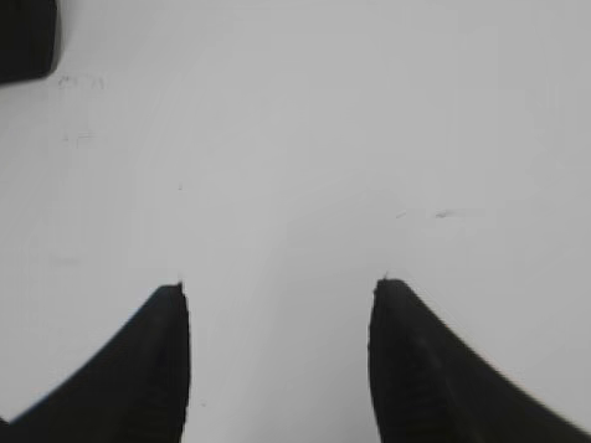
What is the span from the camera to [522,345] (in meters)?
0.344

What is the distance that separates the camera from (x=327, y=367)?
332 mm

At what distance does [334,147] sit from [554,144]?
149 mm

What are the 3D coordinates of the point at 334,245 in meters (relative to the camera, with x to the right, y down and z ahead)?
(0.024, 0.014, 0.368)

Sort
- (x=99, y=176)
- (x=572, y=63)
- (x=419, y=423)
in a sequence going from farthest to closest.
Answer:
(x=572, y=63) > (x=99, y=176) > (x=419, y=423)

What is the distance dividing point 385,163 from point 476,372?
319 millimetres

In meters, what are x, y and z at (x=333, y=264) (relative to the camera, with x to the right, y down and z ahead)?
(0.022, 0.026, 0.362)

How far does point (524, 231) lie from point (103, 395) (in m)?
0.343

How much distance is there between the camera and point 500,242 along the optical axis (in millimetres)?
375

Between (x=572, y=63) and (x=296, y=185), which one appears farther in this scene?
(x=572, y=63)

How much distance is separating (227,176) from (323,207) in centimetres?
6.4

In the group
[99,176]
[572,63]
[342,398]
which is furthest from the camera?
[572,63]

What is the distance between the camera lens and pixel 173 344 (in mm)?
100

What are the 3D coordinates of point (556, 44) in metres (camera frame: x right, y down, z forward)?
(0.196, -0.133, 0.458)

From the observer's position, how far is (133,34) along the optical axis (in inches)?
17.40

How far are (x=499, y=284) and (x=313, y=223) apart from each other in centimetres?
11.5

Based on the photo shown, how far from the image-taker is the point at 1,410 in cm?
31.2

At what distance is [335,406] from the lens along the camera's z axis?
12.67 inches

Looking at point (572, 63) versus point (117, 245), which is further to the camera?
point (572, 63)

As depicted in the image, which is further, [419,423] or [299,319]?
[299,319]

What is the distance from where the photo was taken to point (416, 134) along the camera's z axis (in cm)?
41.1

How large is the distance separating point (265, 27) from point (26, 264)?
9.33 inches

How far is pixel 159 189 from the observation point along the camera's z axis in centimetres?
38.1
